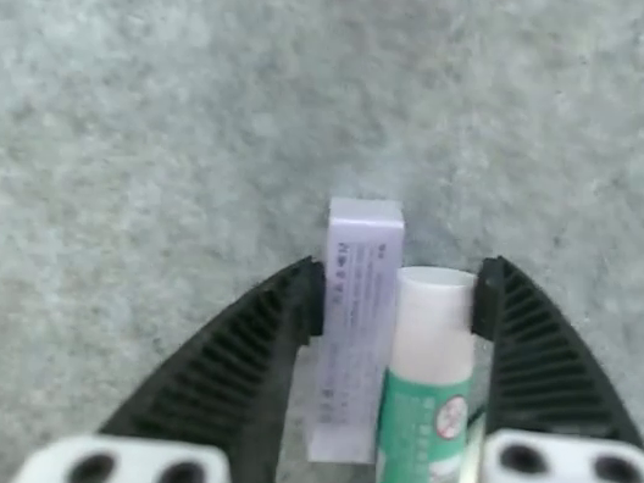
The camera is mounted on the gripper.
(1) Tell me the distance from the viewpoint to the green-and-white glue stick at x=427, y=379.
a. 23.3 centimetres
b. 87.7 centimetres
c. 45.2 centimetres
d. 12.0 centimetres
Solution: d.
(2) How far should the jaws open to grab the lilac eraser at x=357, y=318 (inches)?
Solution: 0.6 inches.
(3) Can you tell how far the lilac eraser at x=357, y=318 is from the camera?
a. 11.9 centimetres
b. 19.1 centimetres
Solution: a.
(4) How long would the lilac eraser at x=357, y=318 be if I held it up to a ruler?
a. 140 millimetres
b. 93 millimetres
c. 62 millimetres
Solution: c.
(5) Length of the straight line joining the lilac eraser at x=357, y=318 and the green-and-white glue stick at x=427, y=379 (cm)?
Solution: 2.0 centimetres.
